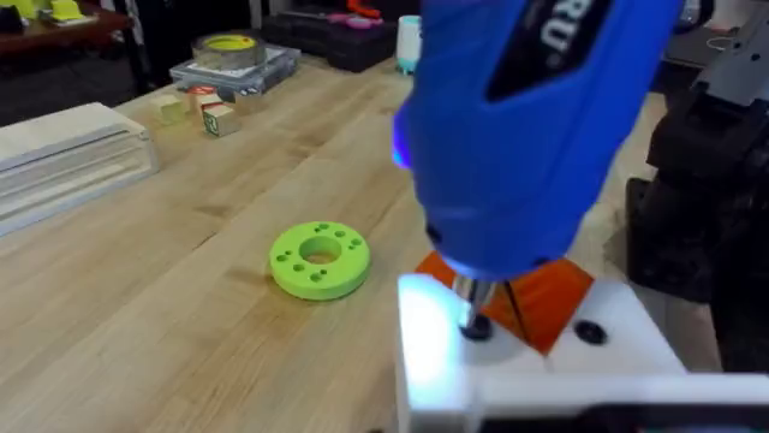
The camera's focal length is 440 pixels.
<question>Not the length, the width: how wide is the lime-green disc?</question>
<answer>8.6 centimeters</answer>
